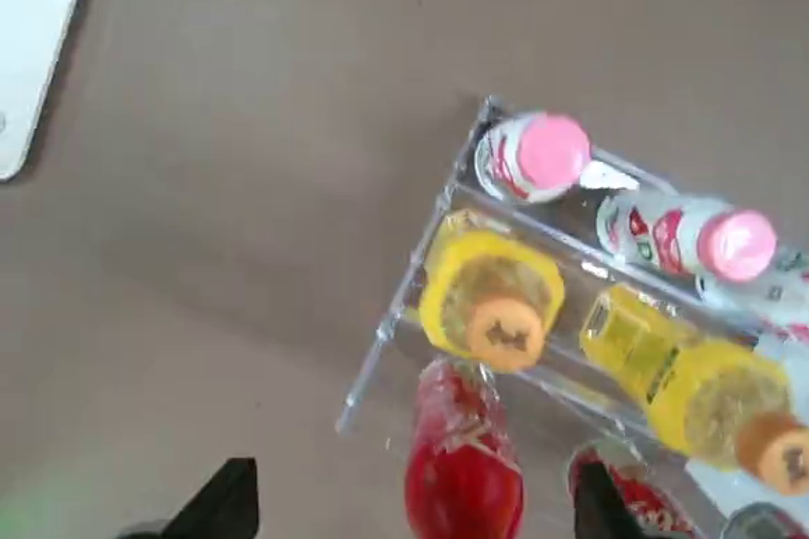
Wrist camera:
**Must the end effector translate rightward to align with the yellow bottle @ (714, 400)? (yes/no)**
Yes

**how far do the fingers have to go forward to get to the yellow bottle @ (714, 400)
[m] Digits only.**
0.096

